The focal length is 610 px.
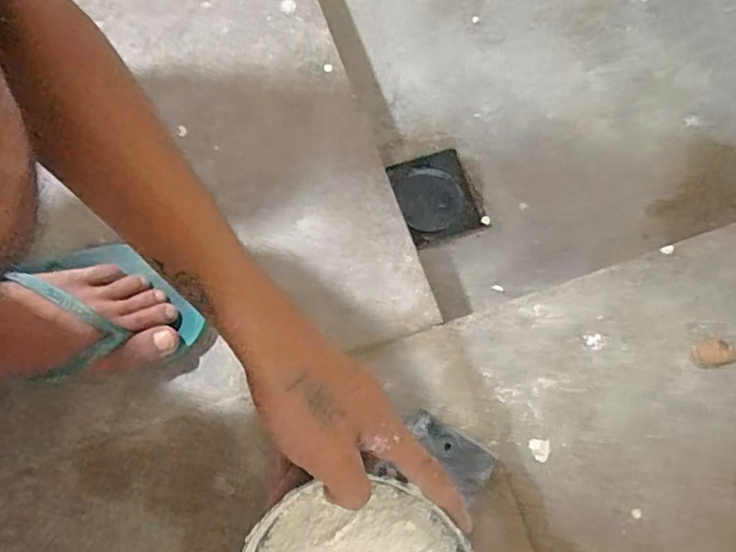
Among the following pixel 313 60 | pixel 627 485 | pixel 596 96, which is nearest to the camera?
pixel 627 485

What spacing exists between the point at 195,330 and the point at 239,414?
0.08 metres

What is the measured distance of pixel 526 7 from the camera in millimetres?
756

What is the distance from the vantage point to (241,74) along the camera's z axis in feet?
2.04

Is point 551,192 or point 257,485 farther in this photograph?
point 551,192

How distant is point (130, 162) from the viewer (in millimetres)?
314

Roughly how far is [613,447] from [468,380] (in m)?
0.13

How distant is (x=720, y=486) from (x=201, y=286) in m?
0.45

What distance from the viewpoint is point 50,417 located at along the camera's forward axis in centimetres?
51.2

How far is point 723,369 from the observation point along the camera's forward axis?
1.731ft

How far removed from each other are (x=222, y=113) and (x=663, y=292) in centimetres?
44.9

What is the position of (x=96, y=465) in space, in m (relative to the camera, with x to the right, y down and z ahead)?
(-0.224, 0.156, 0.507)

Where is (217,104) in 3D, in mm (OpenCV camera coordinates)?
(-148, -168, 606)

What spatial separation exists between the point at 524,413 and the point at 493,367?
0.152 feet

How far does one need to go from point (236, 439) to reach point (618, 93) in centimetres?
57.7

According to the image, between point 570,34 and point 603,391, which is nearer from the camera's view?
point 603,391

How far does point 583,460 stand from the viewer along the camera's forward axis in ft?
1.66

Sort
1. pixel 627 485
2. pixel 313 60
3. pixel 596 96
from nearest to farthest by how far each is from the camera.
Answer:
pixel 627 485
pixel 313 60
pixel 596 96

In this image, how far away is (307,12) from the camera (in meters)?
0.64

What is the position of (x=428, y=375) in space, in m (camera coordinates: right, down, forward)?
(0.052, 0.086, 0.527)

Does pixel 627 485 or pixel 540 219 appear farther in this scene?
pixel 540 219

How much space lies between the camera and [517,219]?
0.67 meters

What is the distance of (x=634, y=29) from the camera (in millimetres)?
752
